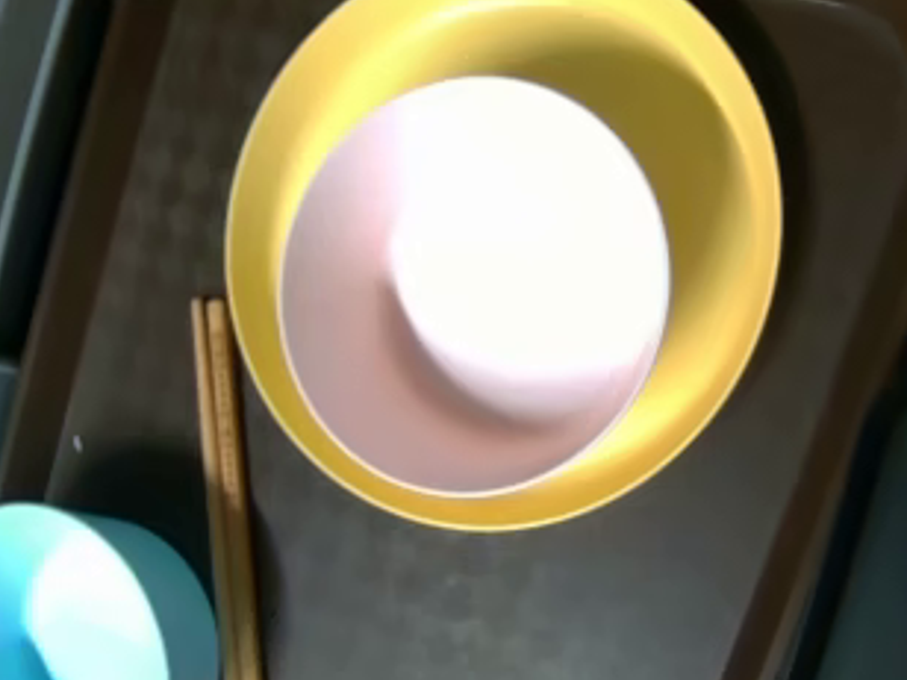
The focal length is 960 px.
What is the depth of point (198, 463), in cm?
36.1
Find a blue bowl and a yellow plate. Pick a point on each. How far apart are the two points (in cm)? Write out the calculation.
Blue bowl: pixel (60, 619), depth ≈ 37.8 cm
Yellow plate: pixel (537, 10), depth ≈ 30.9 cm
Offset across the image ≈ 28.2 cm
Depth offset = 37.8 - 30.9 = 6.9 cm
Total distance = √(offset across the image² + depth offset²) = √(28.2² + 6.9²) = 29.0 cm
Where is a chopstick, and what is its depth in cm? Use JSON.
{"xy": [216, 384], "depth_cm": 35.2}
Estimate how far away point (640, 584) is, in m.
0.308
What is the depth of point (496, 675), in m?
0.325
